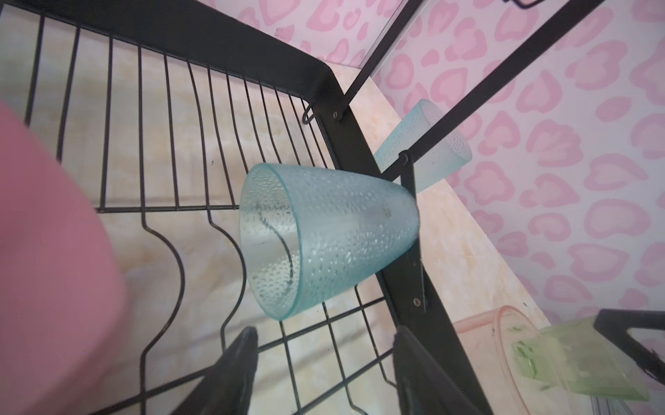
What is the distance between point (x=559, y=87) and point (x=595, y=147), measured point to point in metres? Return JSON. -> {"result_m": 0.111}
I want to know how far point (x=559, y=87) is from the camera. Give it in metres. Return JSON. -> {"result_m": 0.398}
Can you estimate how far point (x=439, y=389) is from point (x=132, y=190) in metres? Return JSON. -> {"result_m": 0.189}
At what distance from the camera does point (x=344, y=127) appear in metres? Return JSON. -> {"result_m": 0.244}
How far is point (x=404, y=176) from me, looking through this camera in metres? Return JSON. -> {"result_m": 0.180}
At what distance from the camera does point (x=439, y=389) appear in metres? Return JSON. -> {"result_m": 0.062}
